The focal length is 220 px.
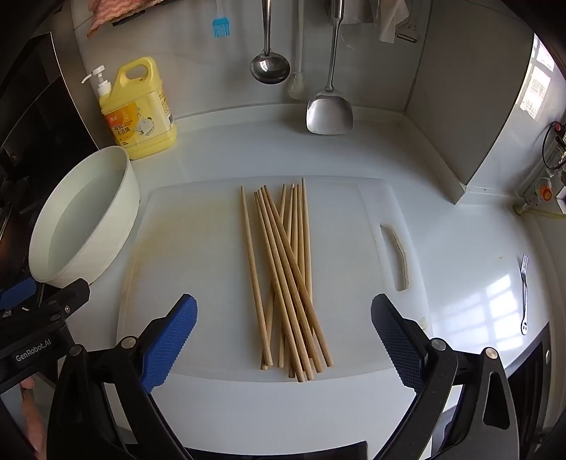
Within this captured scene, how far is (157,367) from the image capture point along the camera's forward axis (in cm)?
6.5

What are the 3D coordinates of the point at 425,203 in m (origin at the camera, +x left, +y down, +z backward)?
(-0.244, -0.065, -0.316)

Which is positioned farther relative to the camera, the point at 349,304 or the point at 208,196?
the point at 208,196

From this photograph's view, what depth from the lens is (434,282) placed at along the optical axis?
0.25 metres

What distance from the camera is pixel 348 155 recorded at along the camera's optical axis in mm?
368

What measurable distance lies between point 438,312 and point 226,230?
0.30 m

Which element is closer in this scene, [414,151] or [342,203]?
[342,203]

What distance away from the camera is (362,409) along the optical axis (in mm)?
168

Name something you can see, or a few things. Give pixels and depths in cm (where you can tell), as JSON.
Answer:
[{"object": "spatula", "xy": [328, 109], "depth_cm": 35.4}, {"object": "basin", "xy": [84, 216]}, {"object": "white cutting board", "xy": [191, 255], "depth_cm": 25.6}, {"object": "fork", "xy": [524, 293]}, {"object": "blue brush", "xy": [221, 27]}, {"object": "steel ladle", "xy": [269, 63], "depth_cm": 28.1}]

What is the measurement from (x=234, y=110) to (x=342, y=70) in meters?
0.25

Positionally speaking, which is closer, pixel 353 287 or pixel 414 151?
pixel 353 287

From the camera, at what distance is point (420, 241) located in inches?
11.00

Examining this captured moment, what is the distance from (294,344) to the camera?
0.19 metres

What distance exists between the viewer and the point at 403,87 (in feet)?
1.19

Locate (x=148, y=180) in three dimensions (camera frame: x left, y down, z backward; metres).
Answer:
(0.259, -0.115, -0.346)

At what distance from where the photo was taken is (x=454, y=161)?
307 mm

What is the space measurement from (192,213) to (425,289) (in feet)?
1.09

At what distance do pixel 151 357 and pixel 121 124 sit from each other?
0.45 m
